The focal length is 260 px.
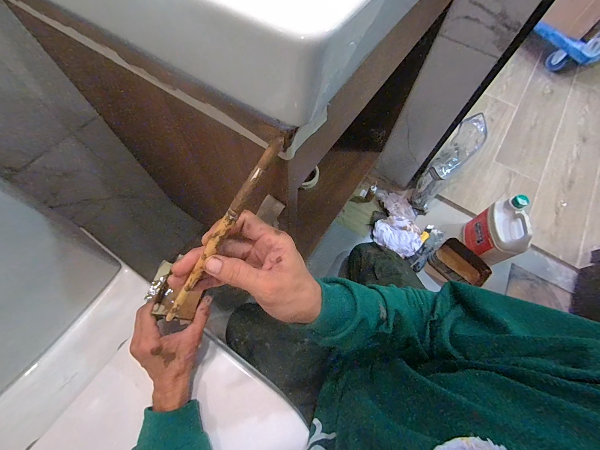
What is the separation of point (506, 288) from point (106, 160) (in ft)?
4.17

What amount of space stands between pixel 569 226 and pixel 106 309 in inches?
63.35

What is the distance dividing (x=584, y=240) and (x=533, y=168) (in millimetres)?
367

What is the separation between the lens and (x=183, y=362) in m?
0.37

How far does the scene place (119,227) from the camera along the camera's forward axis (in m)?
0.60

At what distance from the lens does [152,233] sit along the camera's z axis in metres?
0.66

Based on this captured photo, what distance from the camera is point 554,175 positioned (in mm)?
1177

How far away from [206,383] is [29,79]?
1.747 ft

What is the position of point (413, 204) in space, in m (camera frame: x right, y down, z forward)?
(0.461, -0.085, 1.068)

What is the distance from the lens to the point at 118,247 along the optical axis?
1.979 feet

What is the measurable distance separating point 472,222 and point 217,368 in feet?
3.16

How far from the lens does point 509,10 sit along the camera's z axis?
0.54m

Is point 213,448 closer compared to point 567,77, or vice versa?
point 213,448

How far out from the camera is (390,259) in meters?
0.76

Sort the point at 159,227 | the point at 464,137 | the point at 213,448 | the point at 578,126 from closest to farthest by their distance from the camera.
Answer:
the point at 213,448 → the point at 159,227 → the point at 464,137 → the point at 578,126

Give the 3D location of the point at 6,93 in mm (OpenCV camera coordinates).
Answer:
(-423, -190, 378)

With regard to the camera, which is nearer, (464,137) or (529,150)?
(464,137)

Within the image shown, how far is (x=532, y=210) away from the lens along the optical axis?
43.28 inches

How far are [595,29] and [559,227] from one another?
3.794 feet

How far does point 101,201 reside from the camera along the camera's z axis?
566mm

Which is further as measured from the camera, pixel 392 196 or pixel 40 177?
pixel 392 196

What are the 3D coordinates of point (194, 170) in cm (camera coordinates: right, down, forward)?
(-27.3, -14.2, 67.6)

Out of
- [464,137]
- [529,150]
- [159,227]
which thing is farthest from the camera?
[529,150]
